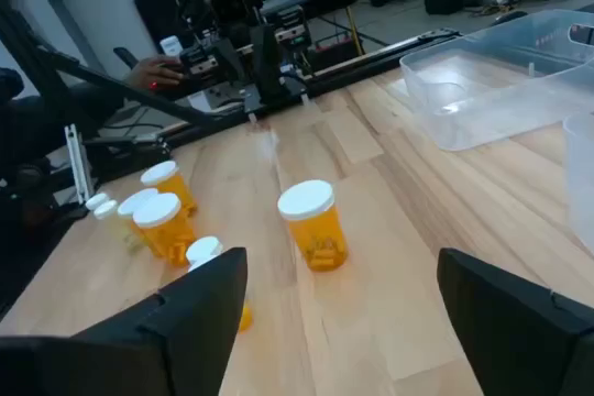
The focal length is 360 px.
The along-axis distance from the fingertips to the round white cap at pixel (163, 171) works out to thirty-one centimetres.
The side of the gripper that the round white cap at pixel (163, 171) is on is the left.
Only counting the approach direction, the small bottle at pixel (160, 220) is forward of the fingertip plane by twenty-one centimetres.
The off-center distance of the small bottle at pixel (160, 220) from the gripper centerline is fifteen centimetres left.
